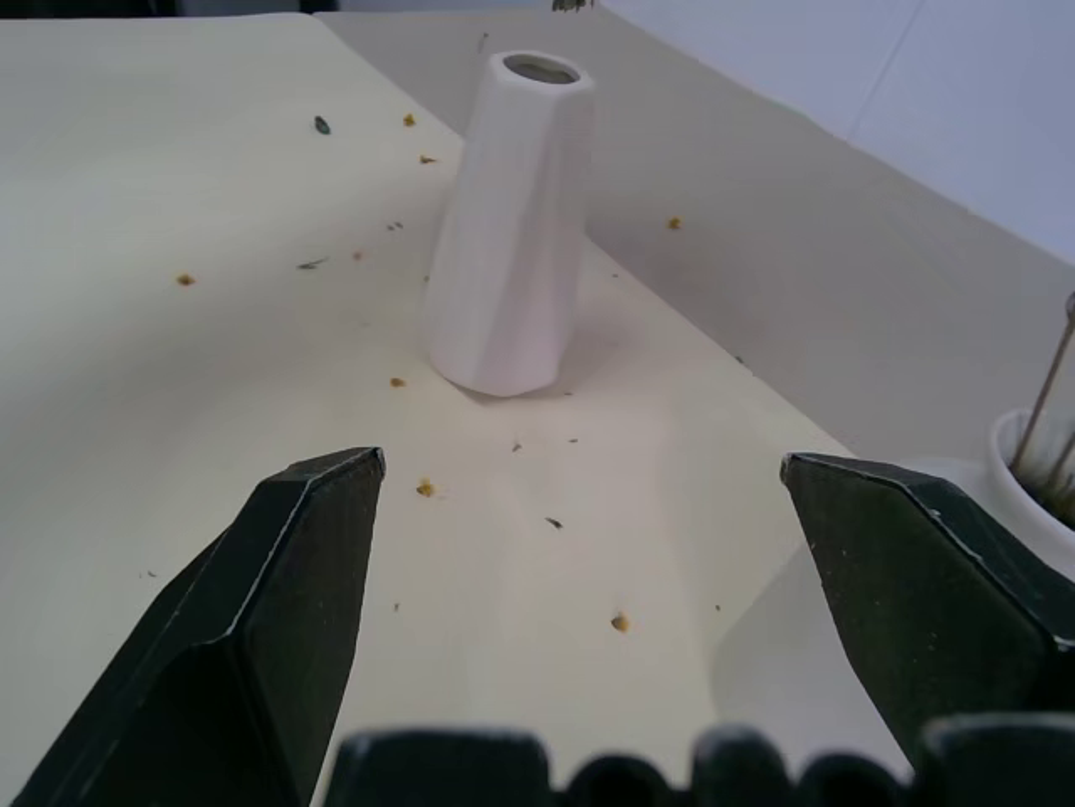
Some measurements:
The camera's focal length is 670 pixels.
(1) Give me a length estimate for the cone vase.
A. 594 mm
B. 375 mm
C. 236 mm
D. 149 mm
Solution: D
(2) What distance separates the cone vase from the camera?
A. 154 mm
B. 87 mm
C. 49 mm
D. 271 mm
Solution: D
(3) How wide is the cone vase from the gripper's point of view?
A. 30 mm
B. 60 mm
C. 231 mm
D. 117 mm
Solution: B
